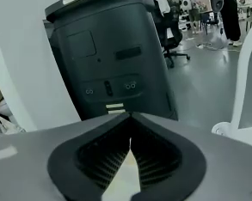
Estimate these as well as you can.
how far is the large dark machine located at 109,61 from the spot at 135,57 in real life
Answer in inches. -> 5 in.
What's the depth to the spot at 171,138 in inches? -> 3 in.
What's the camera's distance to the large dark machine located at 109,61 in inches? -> 23 in.
